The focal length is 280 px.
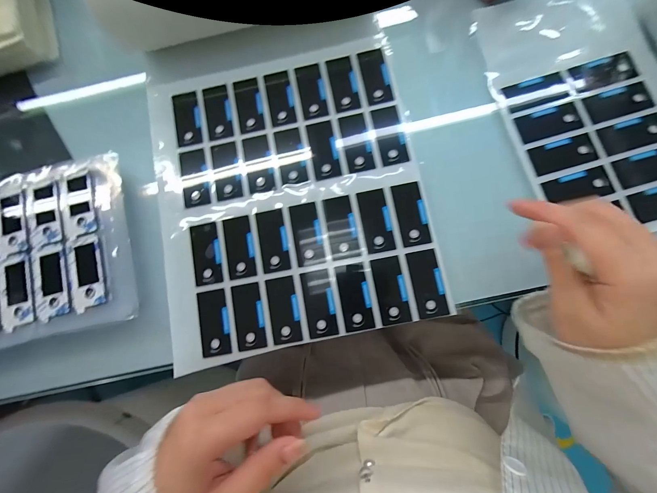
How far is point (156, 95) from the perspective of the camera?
0.957 feet

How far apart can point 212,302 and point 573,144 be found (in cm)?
36.3

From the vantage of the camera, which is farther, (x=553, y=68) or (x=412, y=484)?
(x=553, y=68)

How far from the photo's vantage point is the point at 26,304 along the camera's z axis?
0.804ft

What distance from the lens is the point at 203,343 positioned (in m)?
0.26

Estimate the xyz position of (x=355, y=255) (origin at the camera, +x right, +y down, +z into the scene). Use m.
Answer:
(0.025, 0.008, 0.261)

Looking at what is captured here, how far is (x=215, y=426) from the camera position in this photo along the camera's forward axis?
0.588ft

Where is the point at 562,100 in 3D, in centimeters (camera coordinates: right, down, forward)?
(22.0, -13.8, 26.7)

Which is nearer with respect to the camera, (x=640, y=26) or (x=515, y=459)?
(x=515, y=459)

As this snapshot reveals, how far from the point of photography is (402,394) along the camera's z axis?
0.32 meters

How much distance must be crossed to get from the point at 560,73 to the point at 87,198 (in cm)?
45.5

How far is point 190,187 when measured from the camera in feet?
0.92

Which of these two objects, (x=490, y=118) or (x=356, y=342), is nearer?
(x=490, y=118)

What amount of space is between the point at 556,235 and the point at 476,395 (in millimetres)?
265

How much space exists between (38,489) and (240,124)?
0.88 m

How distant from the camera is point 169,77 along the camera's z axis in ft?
0.98

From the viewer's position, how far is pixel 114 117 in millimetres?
328

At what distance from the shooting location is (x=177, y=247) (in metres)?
0.27

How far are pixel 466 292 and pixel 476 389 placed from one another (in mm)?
191

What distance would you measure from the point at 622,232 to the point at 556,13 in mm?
260

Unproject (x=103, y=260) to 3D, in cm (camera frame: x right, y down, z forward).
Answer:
(-19.6, 1.2, 24.8)
